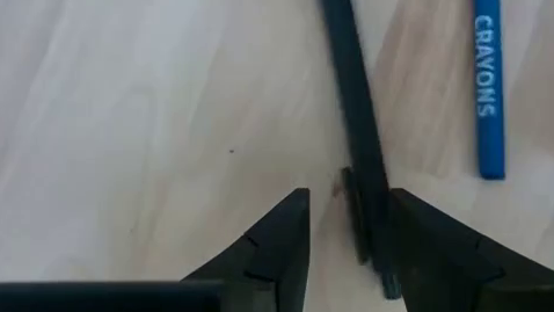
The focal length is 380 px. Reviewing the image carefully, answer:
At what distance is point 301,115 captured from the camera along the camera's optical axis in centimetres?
11.6

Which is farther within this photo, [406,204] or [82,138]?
[82,138]

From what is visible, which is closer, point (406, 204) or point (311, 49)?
point (406, 204)

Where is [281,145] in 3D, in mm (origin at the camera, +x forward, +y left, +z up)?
(116, -2, 3)

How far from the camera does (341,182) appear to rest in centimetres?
11.7

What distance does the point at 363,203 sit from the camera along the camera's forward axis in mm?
116

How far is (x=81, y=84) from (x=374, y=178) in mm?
92

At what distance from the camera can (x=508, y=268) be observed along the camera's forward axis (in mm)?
59

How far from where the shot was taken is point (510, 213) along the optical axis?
0.118 m

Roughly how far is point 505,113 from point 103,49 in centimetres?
12.8

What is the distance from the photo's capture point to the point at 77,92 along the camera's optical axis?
0.114 m

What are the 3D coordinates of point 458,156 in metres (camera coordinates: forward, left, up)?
(0.117, -0.059, 0.000)

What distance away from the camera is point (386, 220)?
115mm

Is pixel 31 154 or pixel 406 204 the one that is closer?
pixel 406 204

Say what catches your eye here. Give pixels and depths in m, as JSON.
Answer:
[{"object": "blue crayon", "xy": [486, 59], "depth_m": 0.110}, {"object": "black pen", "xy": [345, 82], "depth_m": 0.113}]

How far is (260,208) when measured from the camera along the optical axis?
0.116 metres

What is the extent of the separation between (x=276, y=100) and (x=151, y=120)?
0.123 ft
